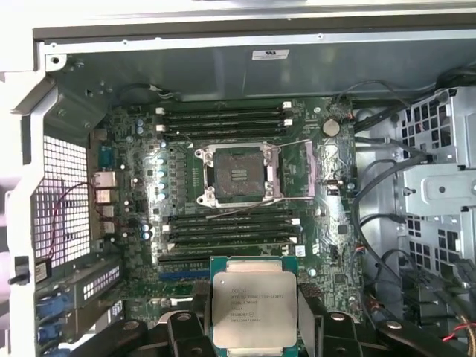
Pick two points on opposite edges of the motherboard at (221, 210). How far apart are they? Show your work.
True size ≈ 29.2 cm
Endpoints: (101, 214), (349, 207)
Apparent size = √((349 - 101)² + (214 - 207)²) = 248 px
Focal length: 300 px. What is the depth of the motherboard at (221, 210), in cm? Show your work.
Distance from the camera = focal length × true size / apparent size = 300 × 29.2 / 248 = 35.3 cm
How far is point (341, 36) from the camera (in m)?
0.210
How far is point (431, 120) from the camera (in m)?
0.312
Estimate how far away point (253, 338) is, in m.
0.144
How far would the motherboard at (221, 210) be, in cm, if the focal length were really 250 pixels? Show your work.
Distance from the camera = focal length × true size / apparent size = 250 × 29.2 / 248 = 29.4 cm
